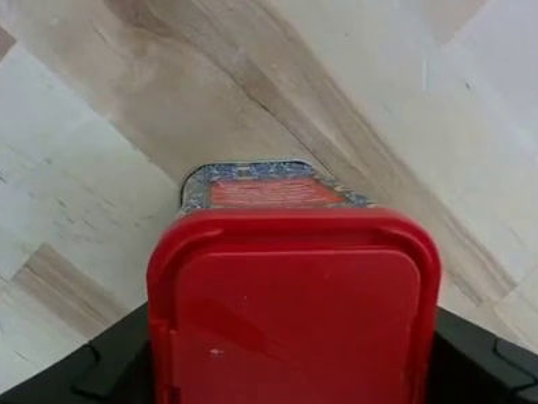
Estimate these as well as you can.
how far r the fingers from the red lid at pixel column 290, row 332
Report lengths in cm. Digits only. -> 4
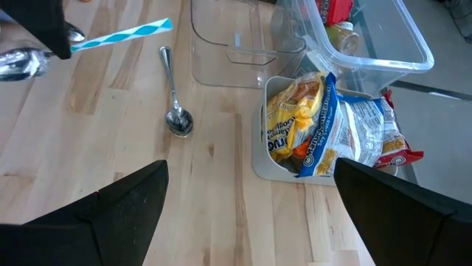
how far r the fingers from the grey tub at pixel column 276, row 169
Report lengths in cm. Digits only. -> 21
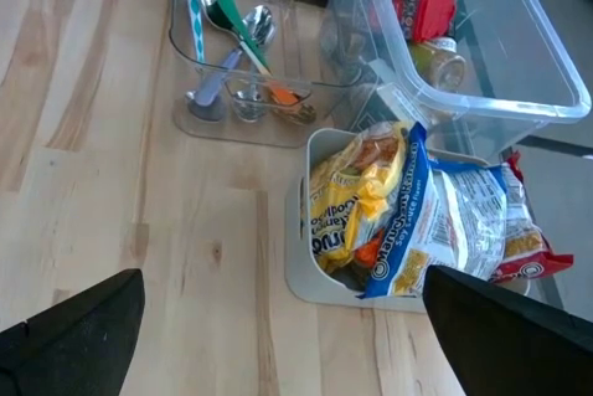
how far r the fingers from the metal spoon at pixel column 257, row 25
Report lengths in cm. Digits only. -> 44
